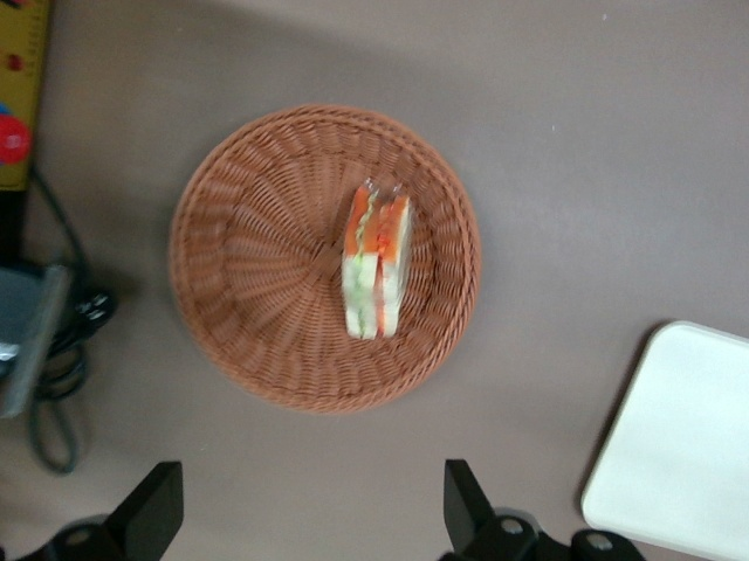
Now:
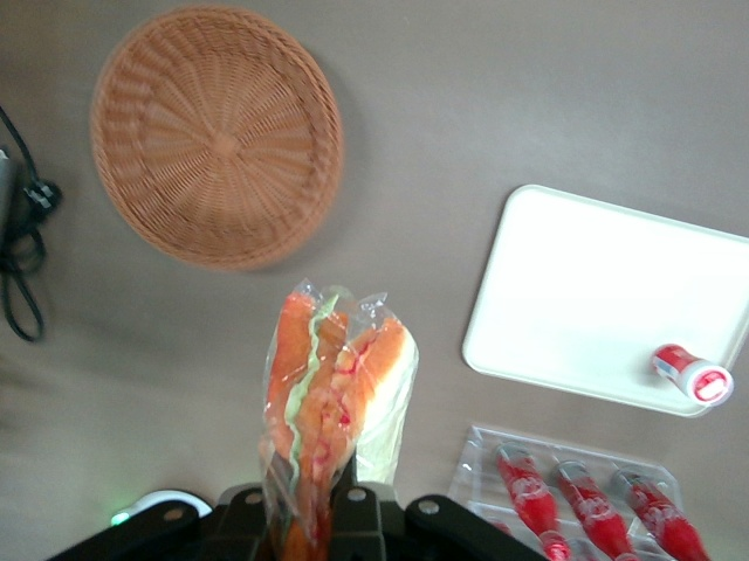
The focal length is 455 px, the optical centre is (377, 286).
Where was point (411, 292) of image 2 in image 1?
[526, 434]
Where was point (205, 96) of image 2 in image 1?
[308, 202]
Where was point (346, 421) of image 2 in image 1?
out of view
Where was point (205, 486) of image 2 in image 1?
out of view
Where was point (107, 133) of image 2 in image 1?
[187, 244]
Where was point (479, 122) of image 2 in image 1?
[624, 246]
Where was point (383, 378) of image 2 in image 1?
out of view
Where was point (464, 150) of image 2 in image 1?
[604, 276]
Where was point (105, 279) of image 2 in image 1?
[159, 404]
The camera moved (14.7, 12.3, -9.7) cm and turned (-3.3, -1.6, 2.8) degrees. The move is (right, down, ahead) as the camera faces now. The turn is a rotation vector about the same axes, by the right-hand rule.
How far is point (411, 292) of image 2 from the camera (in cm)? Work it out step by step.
Match in image 1: (526, 434)
Lens distortion: small
With the camera's turn undone = (526, 434) rotated by (3.3, 1.6, -2.8) degrees = (544, 399)
Shift in x = 544 - 411 = 133 px
Pixels from centre = 544 - 377 = 167 px
Depth = (focal length * move right - pixels from centre * move ahead) / shift = (455 * 14.7 - 167 * (-9.7)) / 133 = (6688.5 - (-1619.9)) / 133 = 8308.4 / 133 = 62.5 cm
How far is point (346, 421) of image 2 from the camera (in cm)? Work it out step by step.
Match in image 1: out of view, so can't triangulate
Estimated depth: about 15.0 cm
